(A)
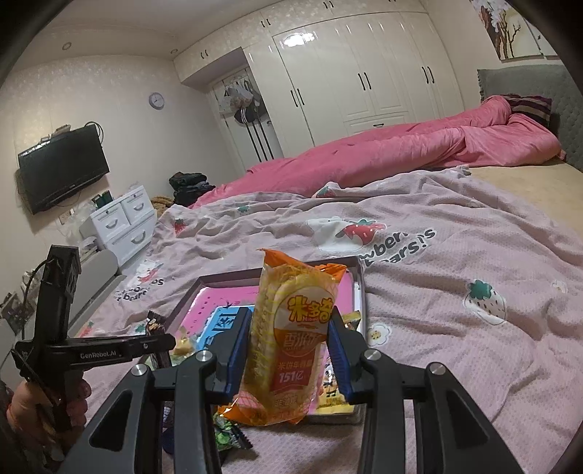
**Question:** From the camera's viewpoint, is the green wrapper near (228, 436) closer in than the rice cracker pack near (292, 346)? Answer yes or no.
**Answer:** No

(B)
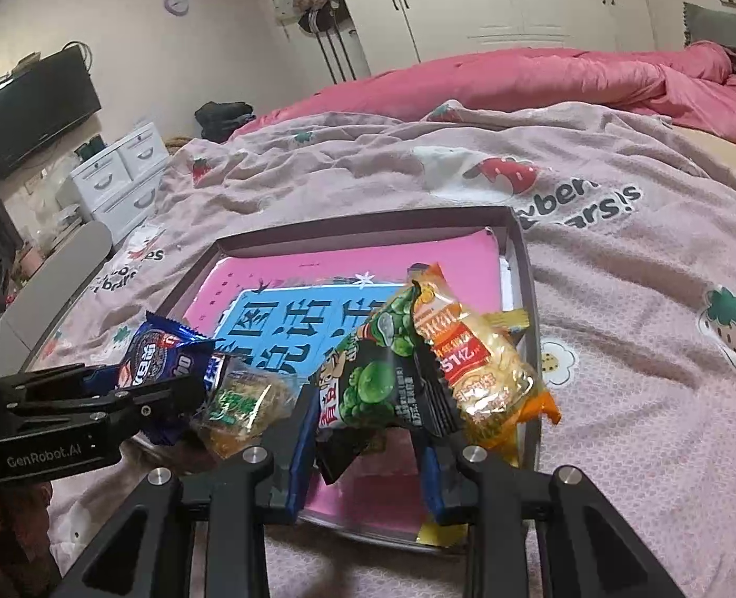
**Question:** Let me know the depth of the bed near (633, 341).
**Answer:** Roughly 0.14 metres

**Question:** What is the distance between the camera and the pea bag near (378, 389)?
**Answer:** Roughly 0.09 metres

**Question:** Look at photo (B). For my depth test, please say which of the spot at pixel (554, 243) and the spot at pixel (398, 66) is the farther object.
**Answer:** The spot at pixel (398, 66)

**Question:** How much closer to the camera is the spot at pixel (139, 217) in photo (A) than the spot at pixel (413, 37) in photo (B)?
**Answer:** 0.43 metres

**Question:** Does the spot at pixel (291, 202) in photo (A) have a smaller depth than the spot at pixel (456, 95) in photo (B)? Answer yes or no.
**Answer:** No

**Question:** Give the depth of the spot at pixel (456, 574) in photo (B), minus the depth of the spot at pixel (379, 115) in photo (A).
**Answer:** -1.92 metres

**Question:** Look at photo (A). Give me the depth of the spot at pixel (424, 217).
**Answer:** Roughly 0.36 metres

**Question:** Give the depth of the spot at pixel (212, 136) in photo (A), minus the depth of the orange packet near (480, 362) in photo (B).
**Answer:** 2.74 metres

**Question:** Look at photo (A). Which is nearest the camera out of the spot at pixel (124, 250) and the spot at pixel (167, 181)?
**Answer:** The spot at pixel (124, 250)

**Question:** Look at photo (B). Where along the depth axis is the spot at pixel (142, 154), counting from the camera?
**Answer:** Roughly 1.17 metres

